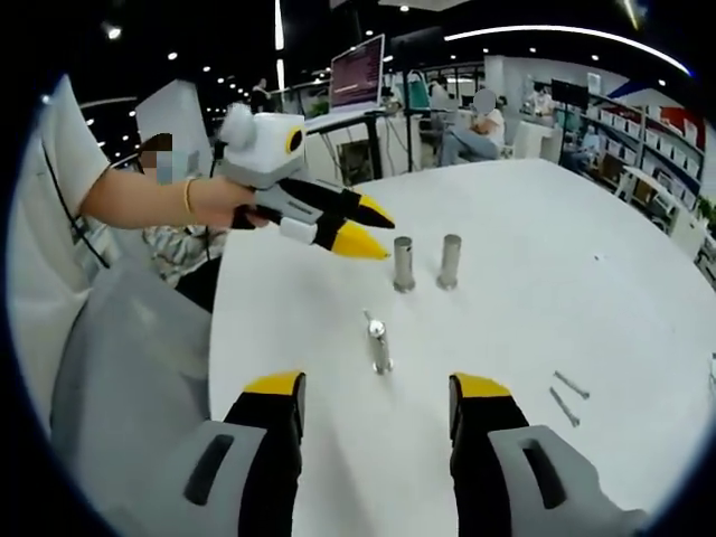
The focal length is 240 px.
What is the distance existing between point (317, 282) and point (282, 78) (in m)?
5.654

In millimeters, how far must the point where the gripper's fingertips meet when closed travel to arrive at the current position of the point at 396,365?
87

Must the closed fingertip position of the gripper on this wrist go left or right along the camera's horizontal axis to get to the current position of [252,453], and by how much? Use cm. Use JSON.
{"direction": "left", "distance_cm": 3.8}

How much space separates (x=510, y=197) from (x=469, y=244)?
0.791ft

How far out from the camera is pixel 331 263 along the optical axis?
13.07 inches

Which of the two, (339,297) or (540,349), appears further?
(339,297)

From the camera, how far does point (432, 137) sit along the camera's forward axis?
98.40 inches

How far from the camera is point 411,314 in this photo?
0.248 metres

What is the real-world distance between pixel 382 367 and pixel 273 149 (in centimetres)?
21.1

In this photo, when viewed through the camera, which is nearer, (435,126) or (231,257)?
(231,257)

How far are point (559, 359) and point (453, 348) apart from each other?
121 millimetres

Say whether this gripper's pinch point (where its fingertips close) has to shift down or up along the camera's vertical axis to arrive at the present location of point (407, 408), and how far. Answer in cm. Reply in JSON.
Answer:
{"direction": "down", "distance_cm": 5.2}

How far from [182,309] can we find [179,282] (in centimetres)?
64.6

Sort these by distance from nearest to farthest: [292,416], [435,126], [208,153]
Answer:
1. [292,416]
2. [435,126]
3. [208,153]

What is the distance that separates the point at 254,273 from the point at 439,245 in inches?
11.15

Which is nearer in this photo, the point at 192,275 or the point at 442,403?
the point at 442,403

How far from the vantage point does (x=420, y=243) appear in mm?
346

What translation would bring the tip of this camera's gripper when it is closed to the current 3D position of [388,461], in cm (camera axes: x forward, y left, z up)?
(1.3, -1.0, -8.4)

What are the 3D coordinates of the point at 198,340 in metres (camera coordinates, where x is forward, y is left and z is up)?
(0.239, 0.223, -0.089)

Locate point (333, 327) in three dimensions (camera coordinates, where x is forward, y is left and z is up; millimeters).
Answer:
(247, 39, -59)

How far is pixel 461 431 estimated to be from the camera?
69 millimetres

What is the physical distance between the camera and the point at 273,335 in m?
0.245

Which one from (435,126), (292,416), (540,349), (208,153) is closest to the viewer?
(292,416)

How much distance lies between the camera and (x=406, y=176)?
1.904 ft

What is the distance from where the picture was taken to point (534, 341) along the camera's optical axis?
0.196 metres

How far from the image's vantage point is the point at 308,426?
6.53 inches

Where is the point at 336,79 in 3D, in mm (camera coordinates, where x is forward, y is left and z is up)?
(647, 124, 699)
